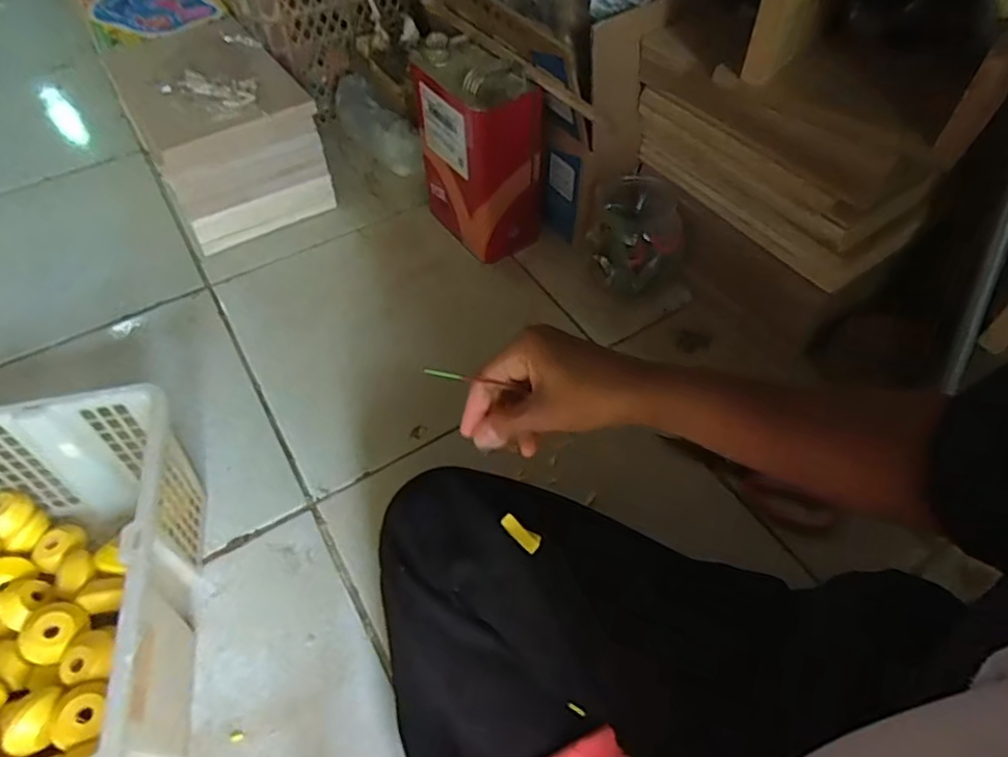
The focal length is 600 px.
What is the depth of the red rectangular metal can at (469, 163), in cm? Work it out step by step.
Edges: (412, 65), (526, 246)
Actual size ≈ 30.0 cm
Size in pixels = √((526 - 412)² + (246 - 65)²) = 214 px
Depth = focal length × actual size / size in pixels = 600 × 30.0 / 214 = 84.1 cm
